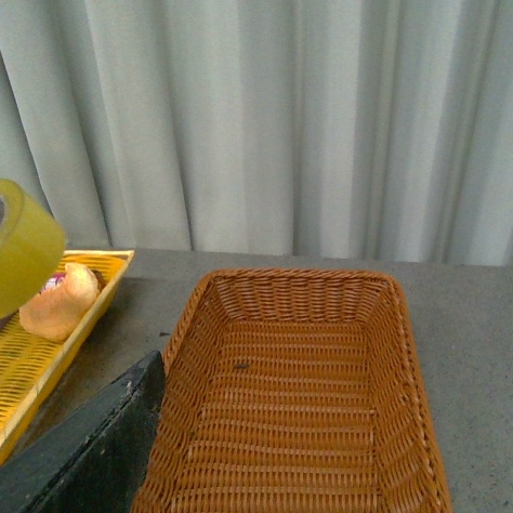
Aligning the claw with the basket seen at (296, 413) in the gripper's own frame takes 1.1 centimeters to the left and 26.5 centimeters down.
The axial distance from the jaws to the basket seen at (296, 413) is 21.3 centimeters.
